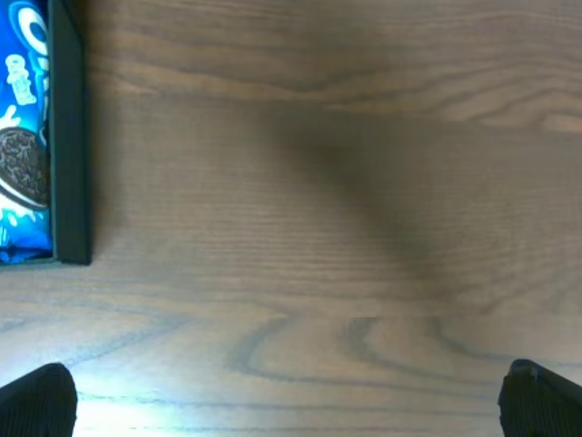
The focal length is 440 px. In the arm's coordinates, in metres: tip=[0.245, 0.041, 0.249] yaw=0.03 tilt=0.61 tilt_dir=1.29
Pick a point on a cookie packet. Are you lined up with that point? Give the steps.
Cookie packet: at (8, 236)
Going straight down, the gripper lands at: (216, 327)
Offset right in the image ≈ -0.117 m
Offset up in the image ≈ 0.054 m
Image right, in the arm's axes = (cos(yaw), sin(yaw)) = (cos(0.03), sin(0.03)) = (1.000, 0.030)
Image up, in the arm's axes = (-sin(yaw), cos(yaw)) = (-0.030, 1.000)
Move = offset right × image right + offset up × image up = -0.117 × (1.000, 0.030) + 0.054 × (-0.030, 1.000) = (-0.119, 0.050) m
Goal = tip + move = (0.245, 0.041) + (-0.119, 0.050) = (0.126, 0.091) m
Length of the move = √((-0.119)² + 0.050²) = 0.129 m
Lined up (within 0.02 m)? 0.129 ≥ 0.02, so no
